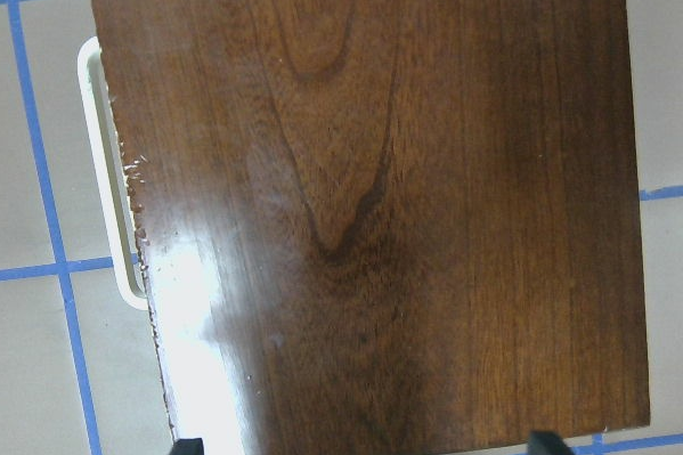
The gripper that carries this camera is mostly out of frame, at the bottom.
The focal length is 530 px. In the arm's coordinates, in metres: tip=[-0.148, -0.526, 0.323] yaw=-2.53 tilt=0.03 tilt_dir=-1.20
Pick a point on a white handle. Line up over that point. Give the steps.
White handle: at (88, 58)
Going straight down, the gripper lands at: (345, 346)
Gap right in the picture ≈ -0.146 m
Gap up in the picture ≈ 0.165 m
Picture right, in the arm's axes = (cos(yaw), sin(yaw)) = (cos(-2.53), sin(-2.53)) = (-0.819, -0.574)
Picture up, in the arm's axes = (-sin(yaw), cos(yaw)) = (0.574, -0.819)
Move = gap right × picture right + gap up × picture up = -0.146 × (-0.819, -0.574) + 0.165 × (0.574, -0.819) = (0.214, -0.051) m
Target = tip + move = (-0.148, -0.526) + (0.214, -0.051) = (0.066, -0.577) m
Length of the move = √(0.214² + (-0.051)²) = 0.220 m
Lined up before moving (within 0.02 m)? 0.220 ≥ 0.02, so no
